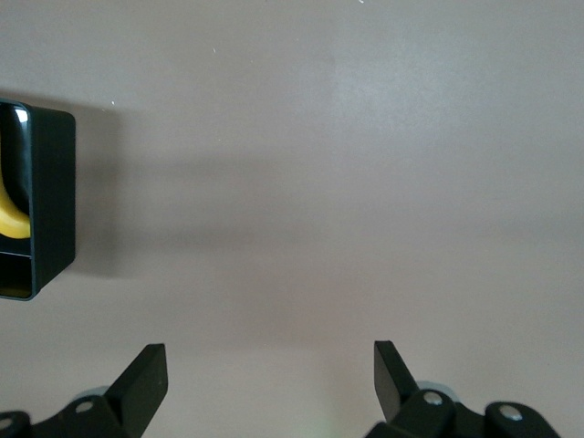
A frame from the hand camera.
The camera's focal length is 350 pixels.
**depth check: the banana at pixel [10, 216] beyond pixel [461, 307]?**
nope

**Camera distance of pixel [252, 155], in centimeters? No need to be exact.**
49 centimeters

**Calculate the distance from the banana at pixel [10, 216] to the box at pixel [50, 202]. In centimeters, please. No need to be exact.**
9 centimeters

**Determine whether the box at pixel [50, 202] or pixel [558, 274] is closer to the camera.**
the box at pixel [50, 202]

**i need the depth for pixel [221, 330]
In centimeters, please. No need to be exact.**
57 centimeters

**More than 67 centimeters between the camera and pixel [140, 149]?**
nope

